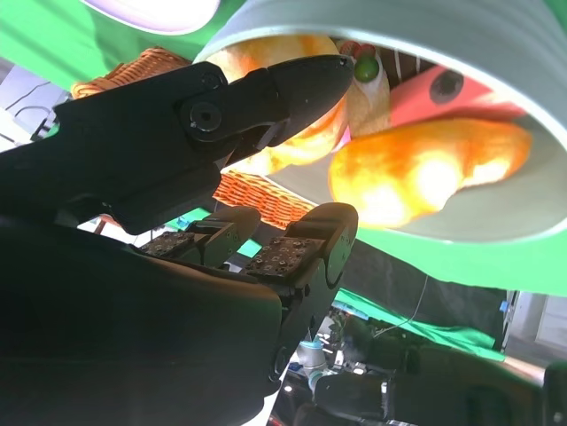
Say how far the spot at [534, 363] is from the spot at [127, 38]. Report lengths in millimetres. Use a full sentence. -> The actual distance between the spot at [534, 363] and the spot at [127, 38] is close to 2123mm.
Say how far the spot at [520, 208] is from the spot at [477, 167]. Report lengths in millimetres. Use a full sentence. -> The actual distance between the spot at [520, 208] and the spot at [477, 167] is close to 54mm.
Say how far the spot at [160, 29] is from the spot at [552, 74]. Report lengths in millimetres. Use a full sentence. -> The actual distance between the spot at [160, 29] and the spot at [552, 74] is close to 259mm.
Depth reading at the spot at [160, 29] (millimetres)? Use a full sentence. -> Along the camera's viewing axis, the spot at [160, 29] is 264mm out.
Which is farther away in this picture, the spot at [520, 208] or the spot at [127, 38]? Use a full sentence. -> Out of the spot at [520, 208] and the spot at [127, 38], the one further from the camera is the spot at [127, 38].
